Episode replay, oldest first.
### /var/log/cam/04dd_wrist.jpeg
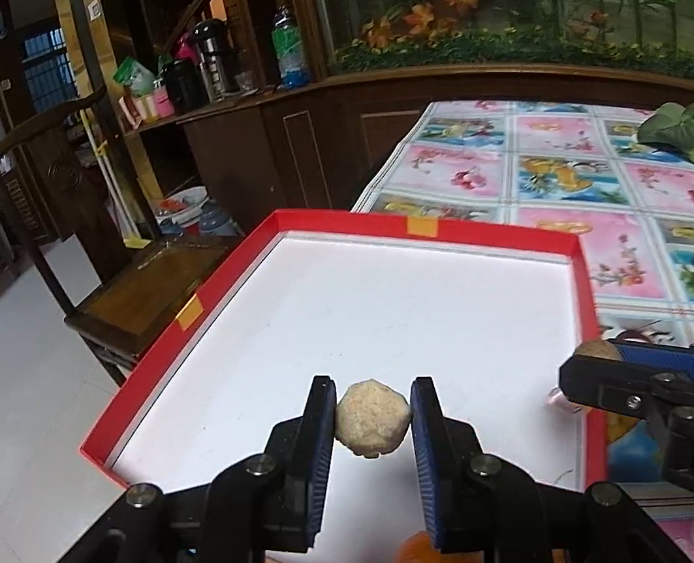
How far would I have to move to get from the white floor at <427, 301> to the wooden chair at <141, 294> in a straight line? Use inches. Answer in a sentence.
The vector from the white floor at <427, 301> to the wooden chair at <141, 294> has a length of 33.0 in.

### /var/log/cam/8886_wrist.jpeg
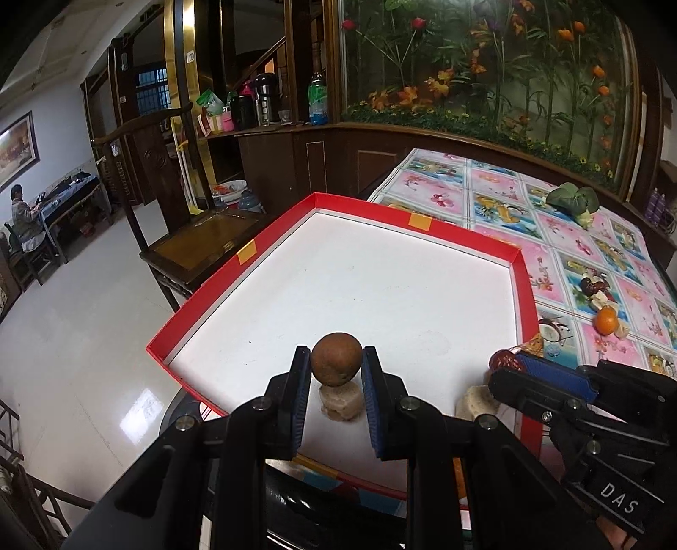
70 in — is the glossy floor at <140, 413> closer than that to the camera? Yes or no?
Yes.

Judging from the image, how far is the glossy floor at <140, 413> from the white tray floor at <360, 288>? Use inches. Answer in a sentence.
The real-world distance between the glossy floor at <140, 413> and the white tray floor at <360, 288> is approximately 45.4 in.

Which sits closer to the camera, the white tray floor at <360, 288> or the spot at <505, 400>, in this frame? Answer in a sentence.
Between the spot at <505, 400> and the white tray floor at <360, 288>, the nearer to the camera turns out to be the spot at <505, 400>.

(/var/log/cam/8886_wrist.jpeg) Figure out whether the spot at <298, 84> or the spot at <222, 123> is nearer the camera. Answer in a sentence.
Of the spot at <222, 123> and the spot at <298, 84>, the camera is closer to the spot at <298, 84>.

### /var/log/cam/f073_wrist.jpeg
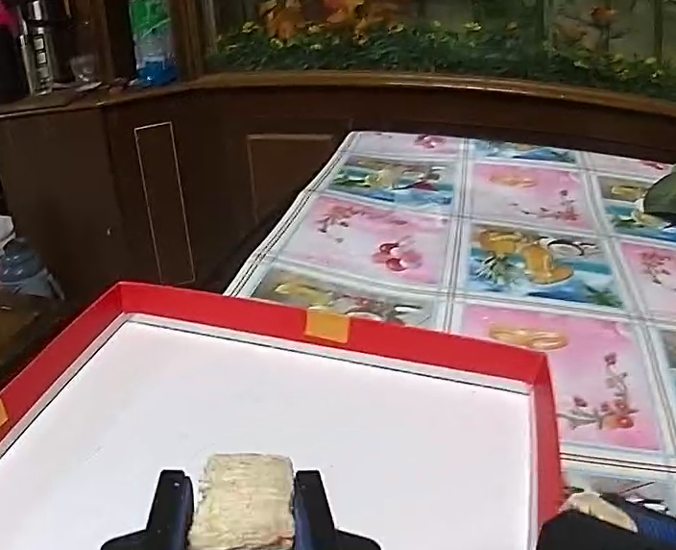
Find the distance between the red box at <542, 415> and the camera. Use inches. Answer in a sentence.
The depth of the red box at <542, 415> is 11.1 in.

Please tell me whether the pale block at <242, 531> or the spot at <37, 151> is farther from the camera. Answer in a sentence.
Between the pale block at <242, 531> and the spot at <37, 151>, the more distant from the lens is the spot at <37, 151>.

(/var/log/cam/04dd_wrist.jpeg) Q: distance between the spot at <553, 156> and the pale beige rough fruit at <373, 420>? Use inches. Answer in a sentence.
The distance of the spot at <553, 156> from the pale beige rough fruit at <373, 420> is about 18.6 in.

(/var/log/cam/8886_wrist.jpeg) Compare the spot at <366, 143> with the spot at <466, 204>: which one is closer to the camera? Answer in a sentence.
Measured from the camera, the closer of the spot at <366, 143> and the spot at <466, 204> is the spot at <466, 204>.

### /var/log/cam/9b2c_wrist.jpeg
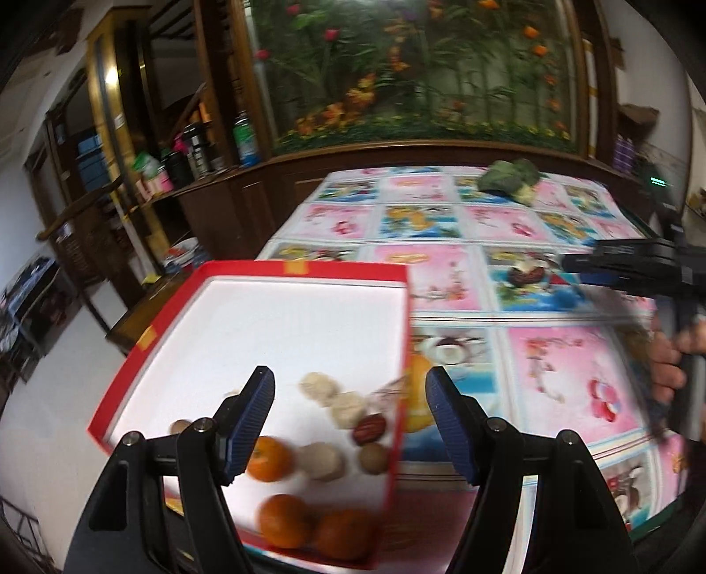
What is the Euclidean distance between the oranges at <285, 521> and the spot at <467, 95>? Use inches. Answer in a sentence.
The distance of the oranges at <285, 521> from the spot at <467, 95> is about 61.5 in.

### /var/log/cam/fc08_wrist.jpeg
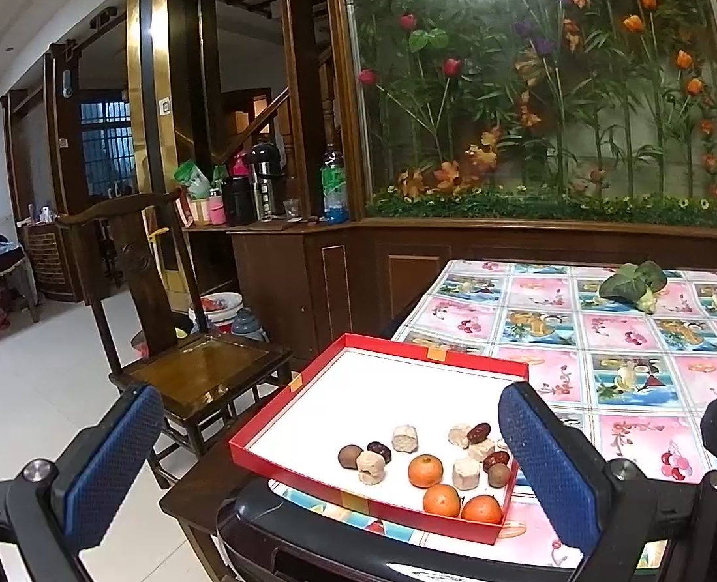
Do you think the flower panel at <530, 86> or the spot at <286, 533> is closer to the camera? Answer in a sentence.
Of the spot at <286, 533> and the flower panel at <530, 86>, the one nearer the lens is the spot at <286, 533>.

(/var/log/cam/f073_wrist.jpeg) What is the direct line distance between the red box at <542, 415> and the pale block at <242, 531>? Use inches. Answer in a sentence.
distance from the red box at <542, 415> to the pale block at <242, 531> is roughly 8.7 in

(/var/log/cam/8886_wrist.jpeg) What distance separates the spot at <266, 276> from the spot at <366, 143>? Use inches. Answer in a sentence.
A string stretched from the spot at <266, 276> to the spot at <366, 143> would measure 51.4 in.

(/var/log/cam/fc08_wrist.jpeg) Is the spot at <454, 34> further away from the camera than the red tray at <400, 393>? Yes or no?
Yes.

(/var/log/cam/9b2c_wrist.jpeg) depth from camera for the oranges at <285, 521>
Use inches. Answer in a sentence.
The estimated depth of the oranges at <285, 521> from the camera is 4.1 in.

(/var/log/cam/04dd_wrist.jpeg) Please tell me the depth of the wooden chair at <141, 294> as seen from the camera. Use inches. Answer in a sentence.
From the lens, the wooden chair at <141, 294> is about 35.3 in away.

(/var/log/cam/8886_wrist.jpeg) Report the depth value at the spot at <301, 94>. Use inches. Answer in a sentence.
The spot at <301, 94> appears at a camera distance of 47.6 in.

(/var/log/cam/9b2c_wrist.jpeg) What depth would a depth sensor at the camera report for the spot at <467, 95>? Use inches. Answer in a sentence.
Judging by eye, the spot at <467, 95> is 38.7 in from the camera.

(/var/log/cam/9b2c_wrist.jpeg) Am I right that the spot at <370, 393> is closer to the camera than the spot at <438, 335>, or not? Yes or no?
Yes.

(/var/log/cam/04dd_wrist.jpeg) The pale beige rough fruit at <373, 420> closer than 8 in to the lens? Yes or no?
Yes.

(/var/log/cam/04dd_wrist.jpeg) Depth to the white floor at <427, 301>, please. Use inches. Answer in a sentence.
The camera is separated from the white floor at <427, 301> by 10.8 in.

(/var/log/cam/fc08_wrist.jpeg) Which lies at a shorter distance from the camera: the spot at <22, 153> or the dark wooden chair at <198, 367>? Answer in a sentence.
When the spot at <22, 153> and the dark wooden chair at <198, 367> are compared by distance to the camera, the closer is the dark wooden chair at <198, 367>.

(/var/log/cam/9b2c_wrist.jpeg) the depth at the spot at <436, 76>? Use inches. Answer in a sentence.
Judging by eye, the spot at <436, 76> is 37.3 in from the camera.

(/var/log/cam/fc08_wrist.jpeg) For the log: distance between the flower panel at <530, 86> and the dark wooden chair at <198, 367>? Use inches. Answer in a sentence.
The flower panel at <530, 86> and the dark wooden chair at <198, 367> sit about 61.5 in from each other.

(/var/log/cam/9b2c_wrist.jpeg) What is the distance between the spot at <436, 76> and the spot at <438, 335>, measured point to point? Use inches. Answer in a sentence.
The segment joining the spot at <436, 76> and the spot at <438, 335> has a length of 53.9 in.

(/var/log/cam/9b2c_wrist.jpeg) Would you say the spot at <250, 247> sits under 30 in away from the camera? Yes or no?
No.

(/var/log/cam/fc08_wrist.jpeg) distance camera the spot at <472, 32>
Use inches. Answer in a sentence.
In camera coordinates, the spot at <472, 32> has a depth of 52.8 in.

